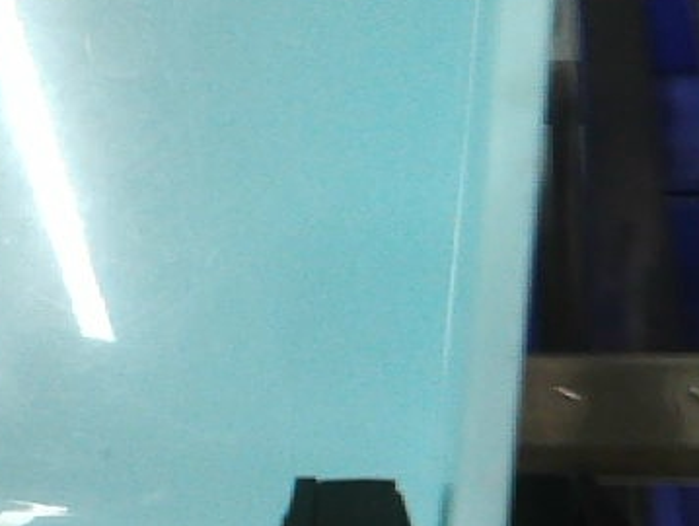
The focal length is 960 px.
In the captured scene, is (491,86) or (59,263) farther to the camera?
(59,263)

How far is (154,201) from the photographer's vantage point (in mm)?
189

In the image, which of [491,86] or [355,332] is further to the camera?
[355,332]

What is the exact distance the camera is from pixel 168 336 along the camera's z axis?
0.614ft

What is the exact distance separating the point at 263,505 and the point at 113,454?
0.030m

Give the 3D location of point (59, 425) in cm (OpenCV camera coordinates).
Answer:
(-5.5, 3.1, 19.0)

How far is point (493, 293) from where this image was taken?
0.095m

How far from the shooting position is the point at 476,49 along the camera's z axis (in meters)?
0.181

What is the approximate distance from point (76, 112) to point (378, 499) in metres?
0.121

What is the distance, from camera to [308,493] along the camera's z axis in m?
0.102

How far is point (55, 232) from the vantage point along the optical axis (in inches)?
7.62

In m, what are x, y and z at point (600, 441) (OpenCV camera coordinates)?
(0.113, 0.081, 0.427)

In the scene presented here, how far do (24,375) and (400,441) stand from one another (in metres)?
0.073

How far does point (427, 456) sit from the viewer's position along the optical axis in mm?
183

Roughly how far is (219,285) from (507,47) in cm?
9.6

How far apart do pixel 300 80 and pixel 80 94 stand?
4.2cm

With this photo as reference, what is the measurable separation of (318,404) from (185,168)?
0.052 metres

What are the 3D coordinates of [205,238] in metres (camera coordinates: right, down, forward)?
(-0.027, -0.005, 0.188)

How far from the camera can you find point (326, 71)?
19.1cm

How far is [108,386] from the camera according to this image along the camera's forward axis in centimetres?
18.8

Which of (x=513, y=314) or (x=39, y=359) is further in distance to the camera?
(x=39, y=359)
